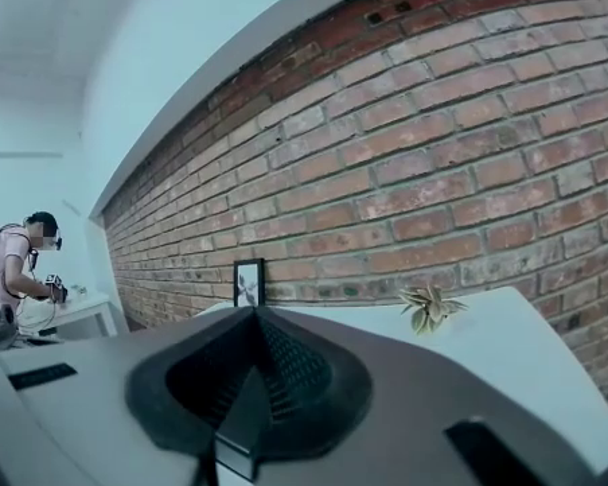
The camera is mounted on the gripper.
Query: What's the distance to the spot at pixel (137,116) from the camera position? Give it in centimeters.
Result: It's 52cm away.
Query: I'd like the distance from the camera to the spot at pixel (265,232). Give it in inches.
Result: Roughly 21in.
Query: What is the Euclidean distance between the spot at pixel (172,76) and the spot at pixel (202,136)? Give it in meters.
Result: ~0.22m
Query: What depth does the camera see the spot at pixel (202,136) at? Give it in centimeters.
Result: Looks like 57cm.
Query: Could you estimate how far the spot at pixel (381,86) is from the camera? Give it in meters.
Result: I'd say 0.35m.
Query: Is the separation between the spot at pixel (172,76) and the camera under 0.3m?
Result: Nope.
